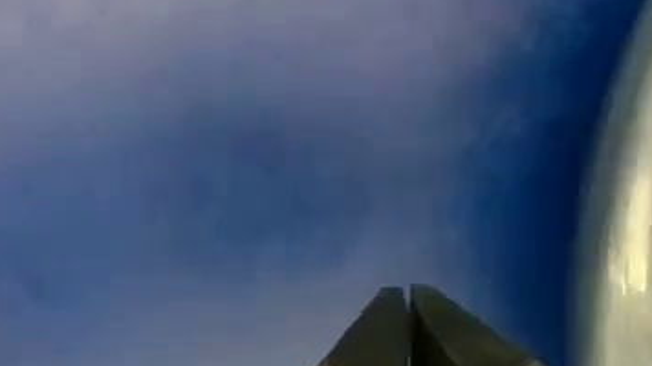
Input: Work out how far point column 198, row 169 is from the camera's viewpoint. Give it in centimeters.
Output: 11.9
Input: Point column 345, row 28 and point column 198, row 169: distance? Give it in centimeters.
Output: 4.0
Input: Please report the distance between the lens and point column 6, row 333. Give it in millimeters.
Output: 117
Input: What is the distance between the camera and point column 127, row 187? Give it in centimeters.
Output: 11.6
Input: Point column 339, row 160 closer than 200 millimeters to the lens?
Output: Yes
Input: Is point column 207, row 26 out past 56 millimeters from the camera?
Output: Yes
